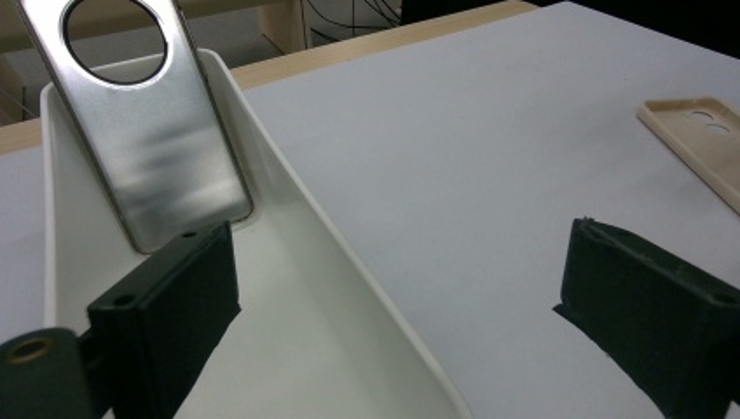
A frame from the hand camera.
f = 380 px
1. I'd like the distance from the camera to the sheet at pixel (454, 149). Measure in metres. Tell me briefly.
Close to 0.332 m.
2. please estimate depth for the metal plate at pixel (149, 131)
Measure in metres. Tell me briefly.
Approximately 0.234 m.
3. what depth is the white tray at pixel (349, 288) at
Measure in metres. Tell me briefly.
About 0.153 m from the camera.
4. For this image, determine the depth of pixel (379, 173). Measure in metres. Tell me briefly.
0.309 m from the camera.
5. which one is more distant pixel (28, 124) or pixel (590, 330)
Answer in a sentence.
The farther one is pixel (28, 124).
